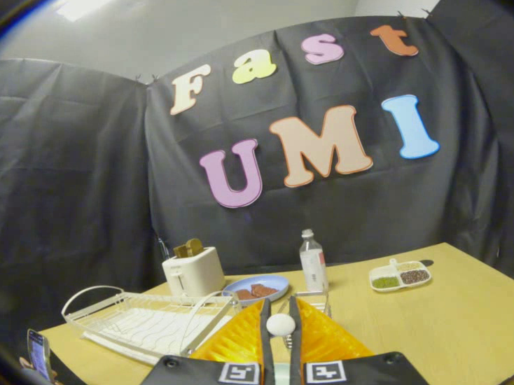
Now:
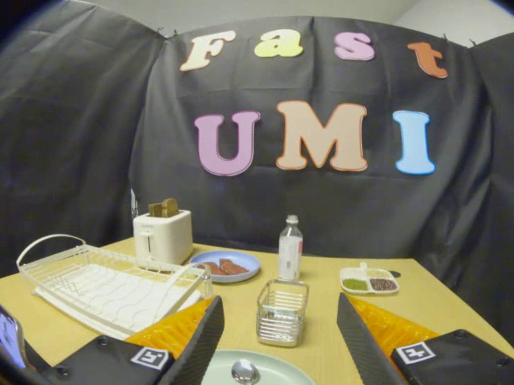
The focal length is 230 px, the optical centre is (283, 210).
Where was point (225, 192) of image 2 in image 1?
[246, 223]
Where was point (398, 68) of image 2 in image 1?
[370, 58]
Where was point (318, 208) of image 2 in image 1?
[336, 216]
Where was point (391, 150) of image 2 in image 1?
[391, 140]
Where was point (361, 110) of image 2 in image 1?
[350, 110]
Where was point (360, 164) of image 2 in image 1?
[366, 163]
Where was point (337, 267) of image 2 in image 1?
[367, 269]
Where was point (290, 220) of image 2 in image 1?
[305, 234]
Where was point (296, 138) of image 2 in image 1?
[296, 154]
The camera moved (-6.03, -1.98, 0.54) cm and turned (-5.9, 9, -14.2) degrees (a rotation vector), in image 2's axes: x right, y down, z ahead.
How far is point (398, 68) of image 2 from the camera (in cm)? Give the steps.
In image 1: (370, 58)
Lens distortion: too large to triangulate
Estimated depth ~ 71.9 cm
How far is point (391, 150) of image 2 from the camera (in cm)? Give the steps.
In image 1: (391, 140)
Lens distortion: too large to triangulate
Estimated depth ~ 77.9 cm
